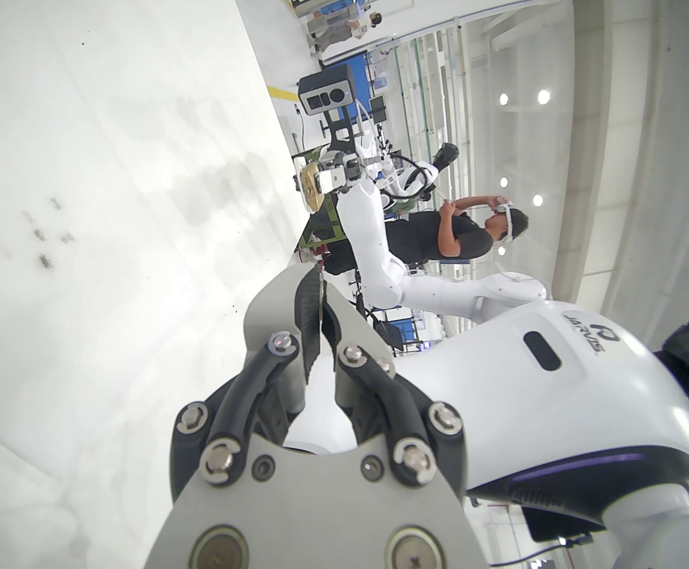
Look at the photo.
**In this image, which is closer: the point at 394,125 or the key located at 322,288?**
the key located at 322,288

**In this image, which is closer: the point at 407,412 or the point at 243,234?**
the point at 407,412

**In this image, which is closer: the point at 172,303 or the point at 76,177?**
the point at 76,177

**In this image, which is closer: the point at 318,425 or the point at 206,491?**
the point at 206,491

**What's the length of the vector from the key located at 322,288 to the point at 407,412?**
approx. 2.7 inches

